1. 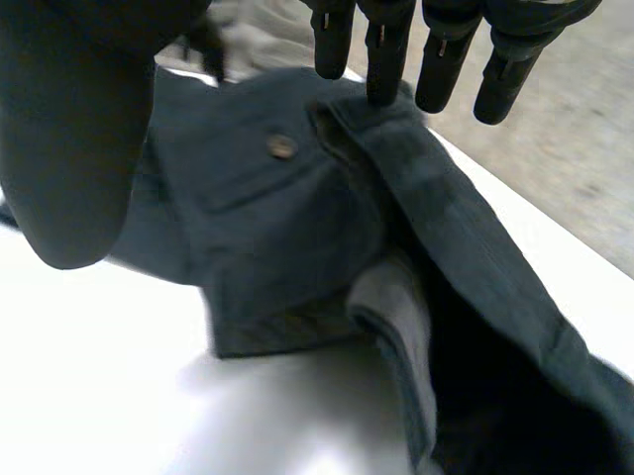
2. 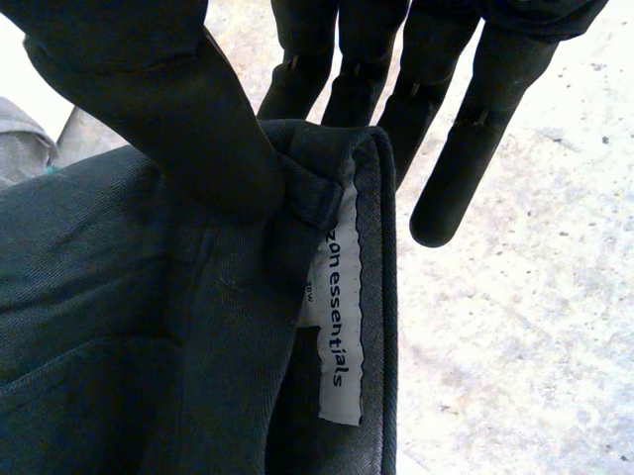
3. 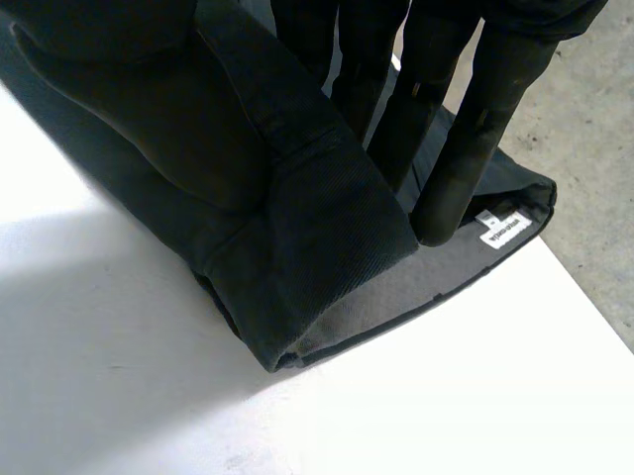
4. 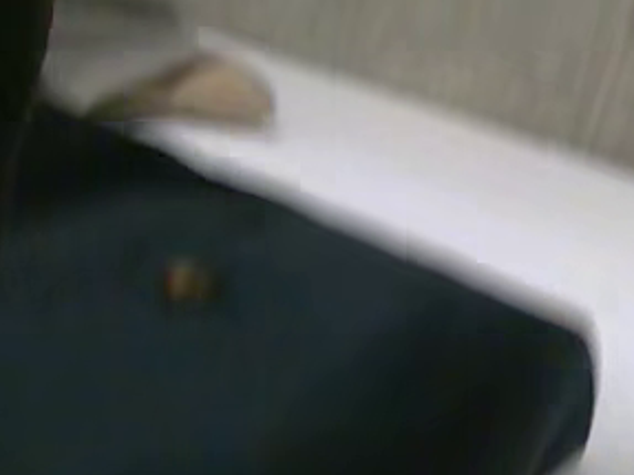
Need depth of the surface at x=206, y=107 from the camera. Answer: 55.5cm
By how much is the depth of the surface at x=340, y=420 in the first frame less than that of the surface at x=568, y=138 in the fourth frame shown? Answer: 43.8cm
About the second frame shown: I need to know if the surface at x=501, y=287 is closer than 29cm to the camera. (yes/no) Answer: no
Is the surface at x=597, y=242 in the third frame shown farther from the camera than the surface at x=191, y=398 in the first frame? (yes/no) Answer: yes
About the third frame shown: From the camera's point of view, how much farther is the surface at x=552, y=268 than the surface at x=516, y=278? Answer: 12.6cm
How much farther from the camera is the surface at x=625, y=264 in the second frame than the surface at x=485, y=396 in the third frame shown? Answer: 34.9cm
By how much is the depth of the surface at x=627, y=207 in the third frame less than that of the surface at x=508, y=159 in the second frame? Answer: 10.8cm
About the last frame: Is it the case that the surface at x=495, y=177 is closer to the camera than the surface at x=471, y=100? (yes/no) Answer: yes
